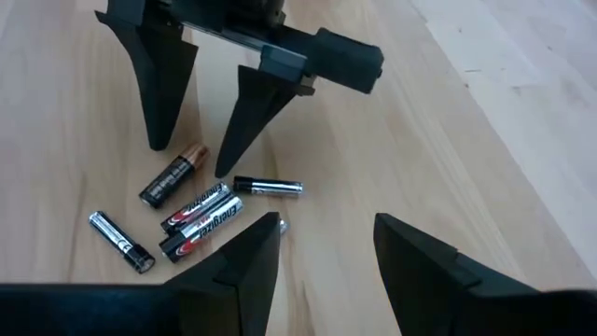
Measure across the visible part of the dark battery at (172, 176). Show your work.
Actual size ≈ 4.9 cm
Opposite edges: (146, 203), (204, 146)
Size in pixels = √((204 − 146)² + (203 − 146)²) = 81 px
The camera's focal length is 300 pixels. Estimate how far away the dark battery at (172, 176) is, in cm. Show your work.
Distance from the camera = focal length × actual size / size in pixels = 300 × 4.9 / 81 = 18.1 cm
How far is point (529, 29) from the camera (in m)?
0.34
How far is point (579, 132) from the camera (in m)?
0.26
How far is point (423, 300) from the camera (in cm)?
7.2
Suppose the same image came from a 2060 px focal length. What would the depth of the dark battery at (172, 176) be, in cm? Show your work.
Distance from the camera = focal length × actual size / size in pixels = 2060 × 4.9 / 81 = 124.6 cm
